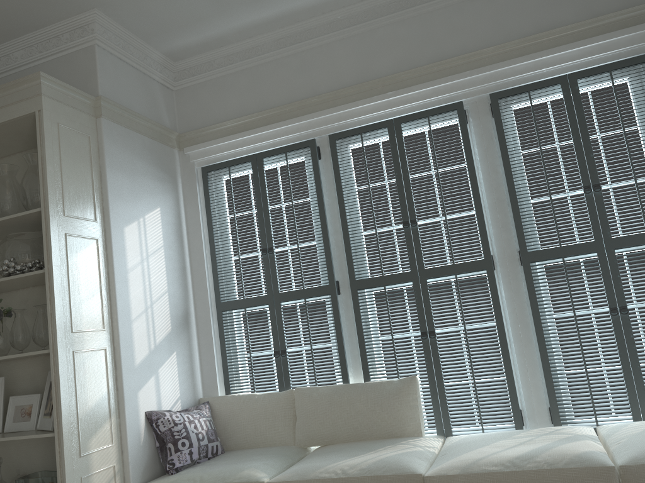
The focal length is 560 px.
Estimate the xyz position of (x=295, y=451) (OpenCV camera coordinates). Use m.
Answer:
(-0.16, 1.22, 3.24)

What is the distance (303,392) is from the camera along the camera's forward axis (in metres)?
3.43

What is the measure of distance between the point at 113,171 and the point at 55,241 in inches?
25.3

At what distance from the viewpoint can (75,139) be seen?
3099 mm

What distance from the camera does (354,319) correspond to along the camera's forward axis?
350 cm

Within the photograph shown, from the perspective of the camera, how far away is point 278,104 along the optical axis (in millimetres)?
3804

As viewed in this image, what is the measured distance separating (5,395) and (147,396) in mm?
861

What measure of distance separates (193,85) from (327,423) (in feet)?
8.29

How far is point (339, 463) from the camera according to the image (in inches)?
109

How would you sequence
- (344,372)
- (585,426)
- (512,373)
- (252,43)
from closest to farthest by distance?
1. (585,426)
2. (512,373)
3. (344,372)
4. (252,43)

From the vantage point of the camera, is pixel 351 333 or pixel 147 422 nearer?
pixel 147 422

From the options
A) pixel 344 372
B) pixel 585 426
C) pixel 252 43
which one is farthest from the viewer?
pixel 252 43

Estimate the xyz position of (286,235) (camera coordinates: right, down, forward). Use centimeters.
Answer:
(-24, -4, 374)

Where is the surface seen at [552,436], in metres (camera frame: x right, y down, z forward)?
(1.10, 0.94, 2.68)

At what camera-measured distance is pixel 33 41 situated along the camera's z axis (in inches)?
137

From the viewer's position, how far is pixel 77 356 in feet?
9.28

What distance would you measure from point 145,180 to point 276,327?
127 centimetres

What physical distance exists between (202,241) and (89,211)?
933 mm

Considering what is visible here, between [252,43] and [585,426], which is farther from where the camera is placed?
[252,43]

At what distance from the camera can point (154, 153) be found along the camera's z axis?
3724 millimetres

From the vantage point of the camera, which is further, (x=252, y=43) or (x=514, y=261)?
(x=252, y=43)

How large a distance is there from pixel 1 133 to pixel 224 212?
1419 millimetres

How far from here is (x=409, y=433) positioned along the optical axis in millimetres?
3126
